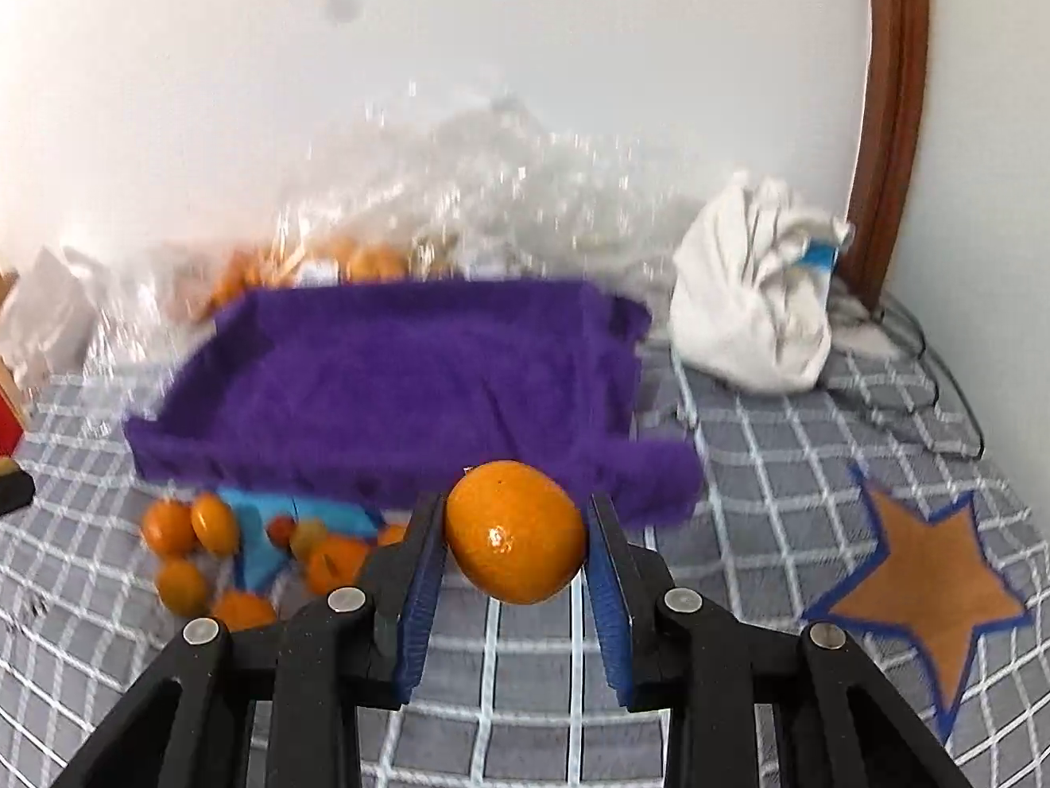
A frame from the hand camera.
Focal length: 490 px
- Ignoring the half of the frame that the white cloth at <749, 310> is missing from, which half remains to look at, left or right?
- right
- Would the claim that the small orange fruit at <515, 532> is larger than the white cloth at <749, 310> be incorrect for the real objects?
- yes
